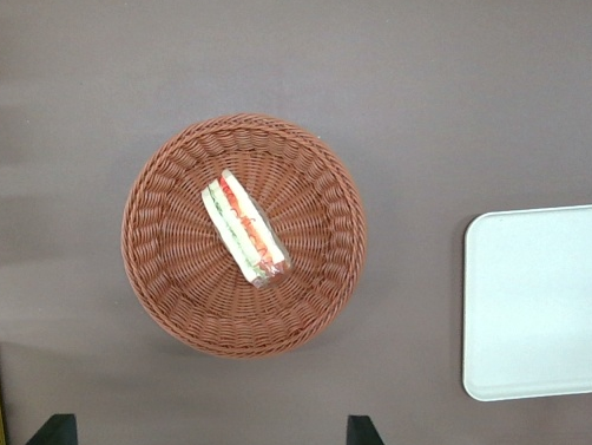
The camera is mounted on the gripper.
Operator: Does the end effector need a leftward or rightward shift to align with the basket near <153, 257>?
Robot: left
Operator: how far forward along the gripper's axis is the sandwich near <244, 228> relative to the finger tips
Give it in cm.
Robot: 35.1
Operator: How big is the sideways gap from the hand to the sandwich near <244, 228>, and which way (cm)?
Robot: right 0.9
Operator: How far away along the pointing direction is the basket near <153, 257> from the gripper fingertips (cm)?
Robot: 42.6
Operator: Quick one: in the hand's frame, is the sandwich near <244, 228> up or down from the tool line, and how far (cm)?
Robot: up 4.6
